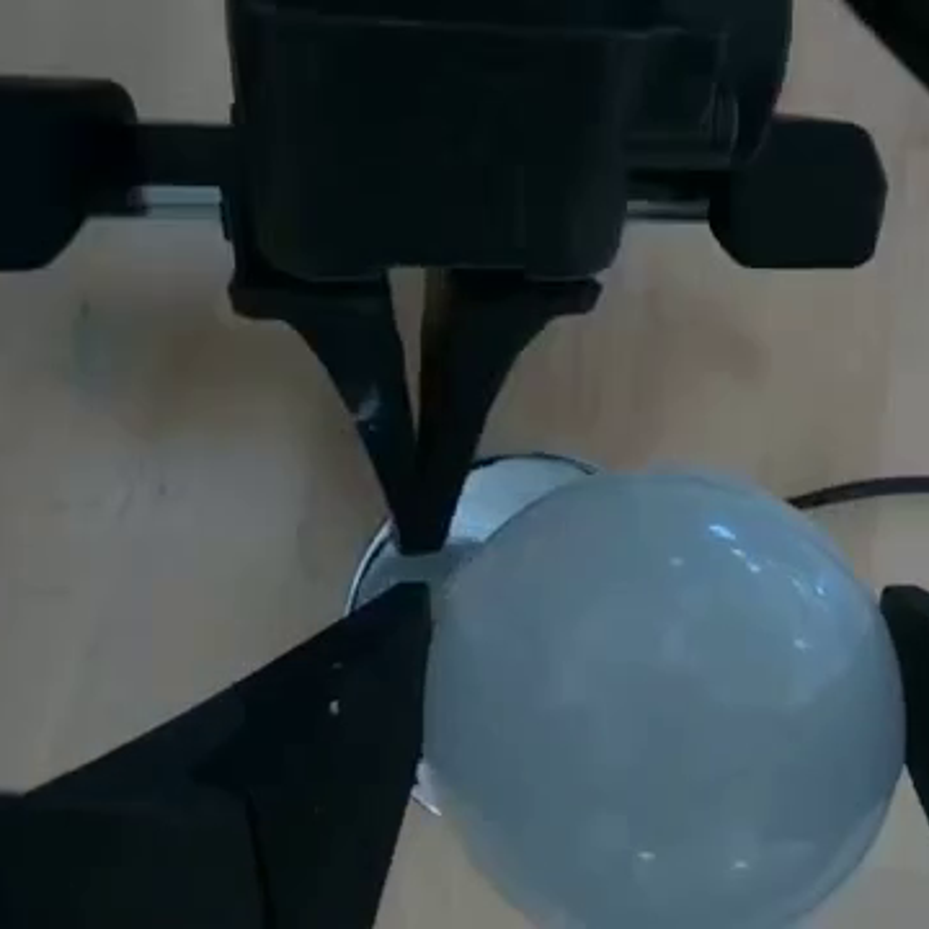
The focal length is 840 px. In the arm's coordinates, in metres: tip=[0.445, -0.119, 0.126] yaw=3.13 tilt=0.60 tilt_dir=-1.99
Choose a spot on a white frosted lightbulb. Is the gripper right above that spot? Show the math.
White frosted lightbulb: at (659, 685)
Where the gripper would land: (657, 610)
Gap right in the picture ≈ -0.005 m
Gap up in the picture ≈ -0.008 m
Picture right, in the arm's axes = (cos(yaw), sin(yaw)) = (cos(3.13), sin(3.13)) = (-1.000, 0.012)
Picture up, in the arm's axes = (-sin(yaw), cos(yaw)) = (-0.012, -1.000)
Move = gap right · picture right + gap up · picture up = -0.005 · (-1.000, 0.012) + (-0.008) · (-0.012, -1.000) = (0.005, 0.008) m
New position = tip + move = (0.445, -0.119) + (0.005, 0.008) = (0.450, -0.111) m
Length of the move = √(0.005² + 0.008²) = 0.009 m
Lined up (within 0.02 m)? 0.009 < 0.02, so yes
